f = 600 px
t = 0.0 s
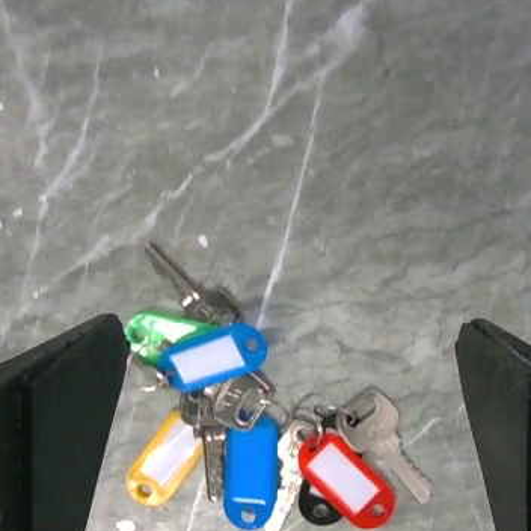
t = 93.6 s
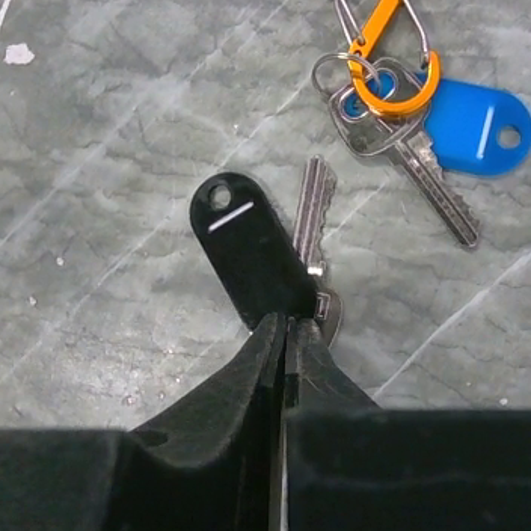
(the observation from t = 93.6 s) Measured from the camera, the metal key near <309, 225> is 161 mm away.
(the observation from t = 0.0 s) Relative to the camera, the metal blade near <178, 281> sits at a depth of 253 mm.
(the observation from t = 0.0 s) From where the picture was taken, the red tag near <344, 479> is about 246 mm away.
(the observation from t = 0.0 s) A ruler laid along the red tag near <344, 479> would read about 48 mm.
